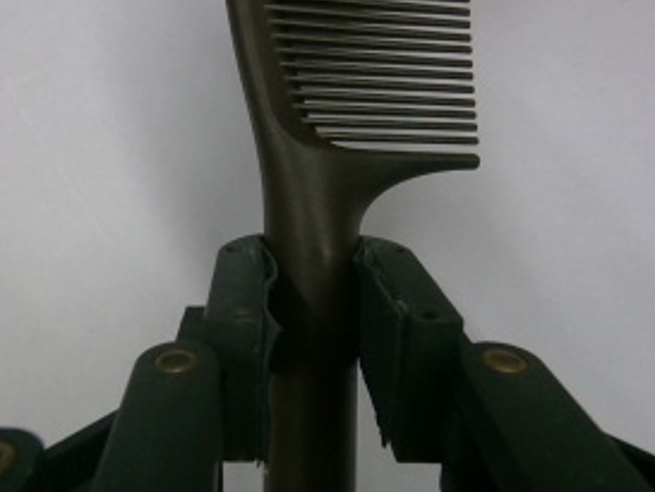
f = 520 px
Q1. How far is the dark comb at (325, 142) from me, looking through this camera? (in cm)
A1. 8 cm

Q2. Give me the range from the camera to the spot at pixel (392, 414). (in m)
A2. 0.07 m

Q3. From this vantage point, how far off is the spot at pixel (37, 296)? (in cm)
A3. 14 cm

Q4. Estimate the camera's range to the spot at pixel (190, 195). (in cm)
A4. 15 cm

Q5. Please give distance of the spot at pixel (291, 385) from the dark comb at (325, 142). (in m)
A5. 0.04 m

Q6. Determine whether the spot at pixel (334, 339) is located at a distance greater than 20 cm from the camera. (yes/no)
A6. no

